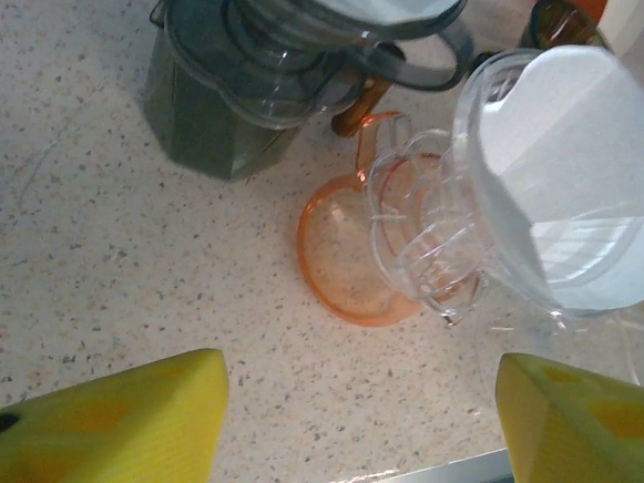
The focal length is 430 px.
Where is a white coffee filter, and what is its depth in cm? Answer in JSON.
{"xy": [588, 162], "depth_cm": 17.4}
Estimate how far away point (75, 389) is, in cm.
7.1
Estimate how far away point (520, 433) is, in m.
0.081
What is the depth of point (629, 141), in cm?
17.1
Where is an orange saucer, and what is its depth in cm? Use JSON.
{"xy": [338, 256], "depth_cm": 29.4}
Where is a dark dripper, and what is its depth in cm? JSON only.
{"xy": [244, 73], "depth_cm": 18.4}
